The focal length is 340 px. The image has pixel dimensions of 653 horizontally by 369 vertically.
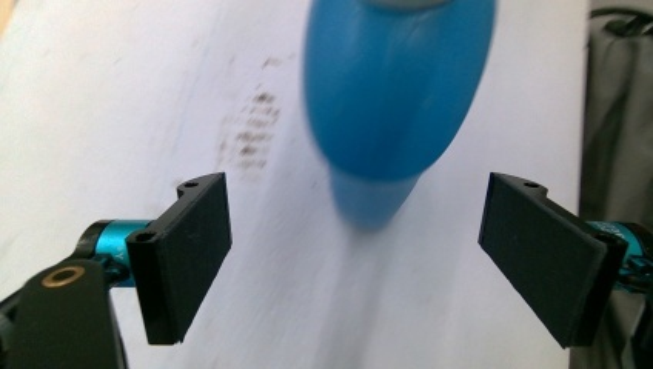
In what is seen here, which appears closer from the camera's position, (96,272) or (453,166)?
(96,272)

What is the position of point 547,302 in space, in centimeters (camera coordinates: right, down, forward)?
(5.3, 2.8, 7.9)

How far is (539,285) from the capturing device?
81mm

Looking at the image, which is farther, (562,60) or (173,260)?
(562,60)

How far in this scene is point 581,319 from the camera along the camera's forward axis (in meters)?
0.070

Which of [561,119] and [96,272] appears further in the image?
[561,119]

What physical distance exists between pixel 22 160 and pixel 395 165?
0.331 m

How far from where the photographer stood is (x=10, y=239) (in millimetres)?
262

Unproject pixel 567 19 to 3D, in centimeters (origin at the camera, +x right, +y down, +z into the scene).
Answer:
(19.2, -13.2, 26.5)

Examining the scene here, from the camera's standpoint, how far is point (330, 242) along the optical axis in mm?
238

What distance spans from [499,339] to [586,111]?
0.209m

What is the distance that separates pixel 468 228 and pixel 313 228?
10.9 cm

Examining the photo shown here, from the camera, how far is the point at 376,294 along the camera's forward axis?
22.7 centimetres

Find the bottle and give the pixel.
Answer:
(396, 93)

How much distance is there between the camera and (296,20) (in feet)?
0.940

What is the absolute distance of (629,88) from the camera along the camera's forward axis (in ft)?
0.908

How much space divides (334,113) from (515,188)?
0.054m

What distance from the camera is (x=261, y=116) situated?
26.8 centimetres
